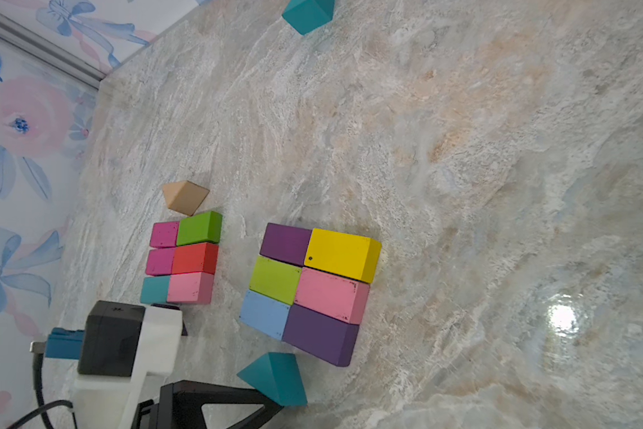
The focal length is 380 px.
Operator: What width must the gripper clear to close on the purple prism near (321, 335) (cm)? Just the number.
Robot: 2.9
Operator: Between the purple prism near (321, 335) and the teal block near (310, 11), which is nearer the lens?
Robot: purple prism
Operator: Between the pink brick near (332, 295) and the purple prism near (321, 335), how far is it (cm)? Just the number.
Robot: 2.9
Operator: I'd like the distance from the camera to the pink brick near (332, 295). [cm] Just the number.
Robot: 28.6
